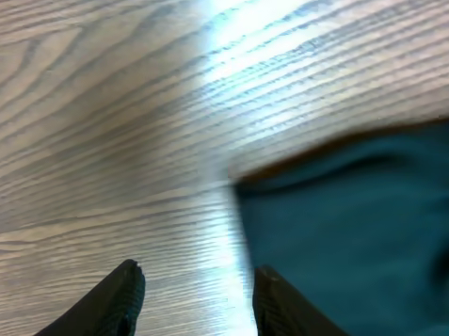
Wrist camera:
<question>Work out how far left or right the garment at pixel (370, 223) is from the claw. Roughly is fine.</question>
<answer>0.13m right.</answer>
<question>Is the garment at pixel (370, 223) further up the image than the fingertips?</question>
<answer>Yes.</answer>
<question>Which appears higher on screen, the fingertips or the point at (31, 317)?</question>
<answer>The fingertips.</answer>
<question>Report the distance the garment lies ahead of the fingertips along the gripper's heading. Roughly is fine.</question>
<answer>0.12m forward.</answer>
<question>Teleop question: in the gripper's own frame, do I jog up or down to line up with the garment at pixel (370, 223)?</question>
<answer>Down.</answer>
